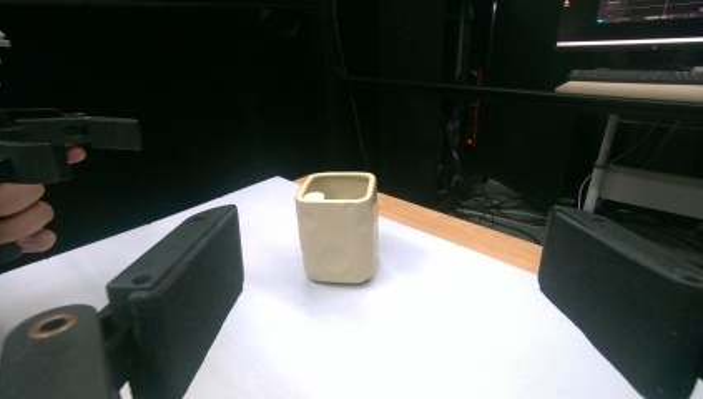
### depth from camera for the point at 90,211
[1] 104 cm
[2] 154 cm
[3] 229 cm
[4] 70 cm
1

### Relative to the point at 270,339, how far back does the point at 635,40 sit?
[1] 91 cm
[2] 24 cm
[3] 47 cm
1

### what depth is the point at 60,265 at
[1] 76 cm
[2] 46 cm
2

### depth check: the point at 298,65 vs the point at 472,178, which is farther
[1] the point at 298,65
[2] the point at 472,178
2

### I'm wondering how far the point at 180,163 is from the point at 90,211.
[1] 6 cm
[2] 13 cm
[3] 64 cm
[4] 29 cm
4

